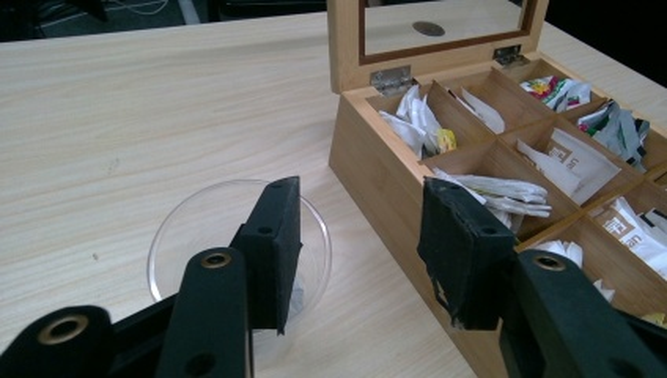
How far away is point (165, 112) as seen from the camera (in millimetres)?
322

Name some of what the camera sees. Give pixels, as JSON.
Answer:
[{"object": "clear round glass dish", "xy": [198, 227]}]

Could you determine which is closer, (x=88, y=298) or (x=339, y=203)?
(x=88, y=298)

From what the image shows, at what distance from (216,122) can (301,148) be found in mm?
86

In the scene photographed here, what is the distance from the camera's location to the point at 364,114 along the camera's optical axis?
23.3 centimetres

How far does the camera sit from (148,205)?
0.253 metres

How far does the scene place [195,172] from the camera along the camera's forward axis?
0.916 feet

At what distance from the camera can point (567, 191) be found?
24.1cm

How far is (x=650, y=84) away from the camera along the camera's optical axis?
489mm

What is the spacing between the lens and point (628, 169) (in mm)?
230

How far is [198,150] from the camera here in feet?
0.968

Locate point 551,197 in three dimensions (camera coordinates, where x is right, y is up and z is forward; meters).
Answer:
(0.135, -0.005, 0.211)

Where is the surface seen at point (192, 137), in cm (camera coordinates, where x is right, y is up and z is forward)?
(-12.6, 4.6, 30.5)

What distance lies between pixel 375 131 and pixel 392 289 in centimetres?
10.7

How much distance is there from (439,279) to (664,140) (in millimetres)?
295

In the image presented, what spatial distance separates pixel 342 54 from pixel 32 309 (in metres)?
0.248

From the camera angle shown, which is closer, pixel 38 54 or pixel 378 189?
pixel 378 189
